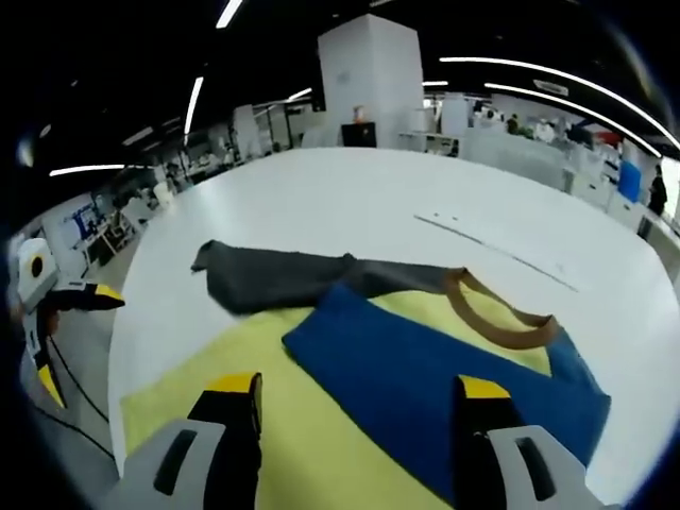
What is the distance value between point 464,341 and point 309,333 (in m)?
0.136

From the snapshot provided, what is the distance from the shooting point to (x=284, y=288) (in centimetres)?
24.6

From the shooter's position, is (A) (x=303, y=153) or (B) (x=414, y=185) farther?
(A) (x=303, y=153)

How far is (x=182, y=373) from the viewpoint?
6.57 inches

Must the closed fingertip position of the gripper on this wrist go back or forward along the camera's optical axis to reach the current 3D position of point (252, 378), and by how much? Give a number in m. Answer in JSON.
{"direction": "back", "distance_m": 0.037}

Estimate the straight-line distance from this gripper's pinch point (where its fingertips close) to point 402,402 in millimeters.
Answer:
44

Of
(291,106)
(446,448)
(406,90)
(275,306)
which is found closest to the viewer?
(446,448)

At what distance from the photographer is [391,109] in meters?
2.235

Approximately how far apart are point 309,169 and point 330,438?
80.2 cm

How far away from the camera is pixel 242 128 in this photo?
387.5 centimetres

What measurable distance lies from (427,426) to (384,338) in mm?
83

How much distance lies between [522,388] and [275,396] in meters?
0.194

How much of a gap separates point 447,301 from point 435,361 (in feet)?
0.233

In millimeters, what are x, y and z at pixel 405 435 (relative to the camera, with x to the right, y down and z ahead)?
(36, 107, 118)

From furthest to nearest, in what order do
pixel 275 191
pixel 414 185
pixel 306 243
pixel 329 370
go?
pixel 275 191 > pixel 414 185 > pixel 306 243 > pixel 329 370

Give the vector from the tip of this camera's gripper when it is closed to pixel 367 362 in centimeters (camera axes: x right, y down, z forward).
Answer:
(0.1, 1.5, 3.8)

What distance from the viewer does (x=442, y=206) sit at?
390 mm

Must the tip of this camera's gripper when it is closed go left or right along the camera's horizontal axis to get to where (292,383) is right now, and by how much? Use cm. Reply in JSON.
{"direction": "left", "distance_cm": 5.7}

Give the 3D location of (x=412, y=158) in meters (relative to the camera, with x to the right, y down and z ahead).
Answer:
(0.225, -0.414, 0.728)

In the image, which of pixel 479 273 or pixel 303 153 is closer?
pixel 479 273

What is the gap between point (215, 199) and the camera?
69.5 cm

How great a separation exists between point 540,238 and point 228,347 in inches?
18.51

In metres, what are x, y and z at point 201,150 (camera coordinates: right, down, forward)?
(-3.251, -2.659, 3.585)

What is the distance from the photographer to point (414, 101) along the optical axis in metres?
2.367

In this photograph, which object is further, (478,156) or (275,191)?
(478,156)

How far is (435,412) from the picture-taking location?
0.416 feet

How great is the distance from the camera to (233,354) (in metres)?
0.182
